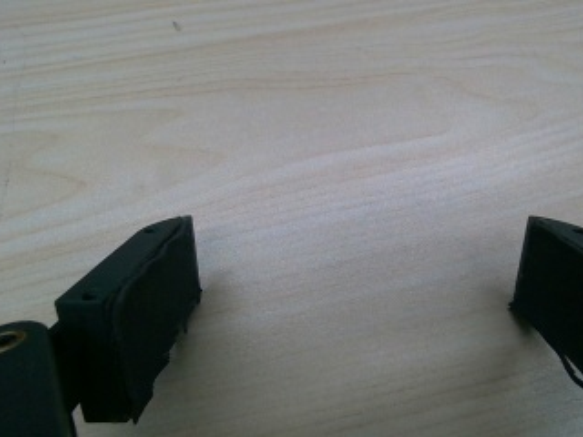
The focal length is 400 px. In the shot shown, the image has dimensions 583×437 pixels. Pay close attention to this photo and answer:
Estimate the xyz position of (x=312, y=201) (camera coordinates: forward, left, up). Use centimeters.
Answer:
(11.6, -0.6, 0.5)

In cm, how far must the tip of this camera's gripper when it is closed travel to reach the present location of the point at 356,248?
0.4

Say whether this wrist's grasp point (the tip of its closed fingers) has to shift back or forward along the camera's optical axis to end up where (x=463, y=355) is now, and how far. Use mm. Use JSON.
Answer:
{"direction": "back", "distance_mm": 19}

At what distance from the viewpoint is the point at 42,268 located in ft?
0.370

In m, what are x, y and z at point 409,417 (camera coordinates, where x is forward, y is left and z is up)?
(0.088, -0.027, -0.046)

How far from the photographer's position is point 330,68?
0.461 feet

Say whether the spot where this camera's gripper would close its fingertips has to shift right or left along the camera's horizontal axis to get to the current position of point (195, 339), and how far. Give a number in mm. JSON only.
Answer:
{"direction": "left", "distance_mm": 42}

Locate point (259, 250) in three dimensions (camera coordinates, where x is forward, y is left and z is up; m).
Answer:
(0.110, 0.009, -0.009)

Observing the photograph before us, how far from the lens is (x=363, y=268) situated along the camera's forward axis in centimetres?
10.5

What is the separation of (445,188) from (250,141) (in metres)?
0.062

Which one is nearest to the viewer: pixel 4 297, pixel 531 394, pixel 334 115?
pixel 531 394

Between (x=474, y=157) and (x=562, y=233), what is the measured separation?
5.4cm

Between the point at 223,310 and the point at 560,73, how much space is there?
0.453ft

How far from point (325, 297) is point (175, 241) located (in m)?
0.041

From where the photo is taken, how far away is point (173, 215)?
0.386 ft

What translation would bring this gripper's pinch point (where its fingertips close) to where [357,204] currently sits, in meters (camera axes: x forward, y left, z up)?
(0.002, -0.001, 0.012)

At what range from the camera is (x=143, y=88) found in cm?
14.2

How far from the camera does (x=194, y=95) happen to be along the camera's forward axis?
0.139 meters

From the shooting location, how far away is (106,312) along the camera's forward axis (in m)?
0.062

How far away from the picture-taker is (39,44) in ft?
0.514

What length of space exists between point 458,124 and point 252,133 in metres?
0.067

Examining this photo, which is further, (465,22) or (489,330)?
(465,22)

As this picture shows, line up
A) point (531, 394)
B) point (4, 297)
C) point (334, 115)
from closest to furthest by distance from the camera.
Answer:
point (531, 394), point (4, 297), point (334, 115)

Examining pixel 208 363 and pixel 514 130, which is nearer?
pixel 208 363

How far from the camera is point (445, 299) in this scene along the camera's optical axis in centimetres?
10.0

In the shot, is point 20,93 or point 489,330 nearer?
point 489,330
